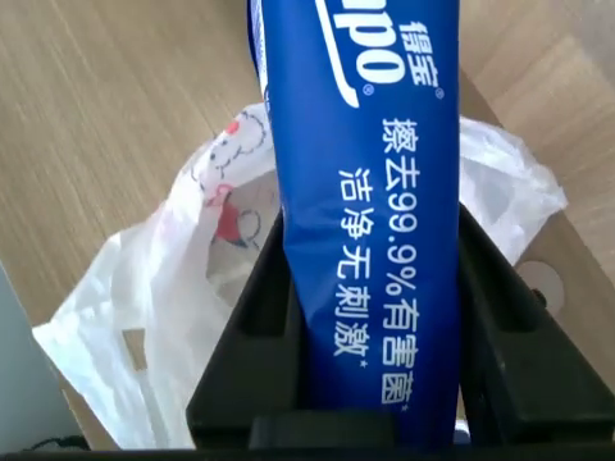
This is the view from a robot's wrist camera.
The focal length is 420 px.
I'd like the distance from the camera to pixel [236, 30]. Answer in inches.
Somewhere near 17.2 in.
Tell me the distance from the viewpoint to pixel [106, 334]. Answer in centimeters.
It's roughly 26.9 cm from the lens.
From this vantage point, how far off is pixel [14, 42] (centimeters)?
Approximately 40.1 cm.
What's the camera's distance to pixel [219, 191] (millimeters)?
Somewhere near 342 mm.
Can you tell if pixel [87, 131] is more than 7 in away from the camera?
yes
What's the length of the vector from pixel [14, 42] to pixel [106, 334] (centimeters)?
It's about 30.7 cm.
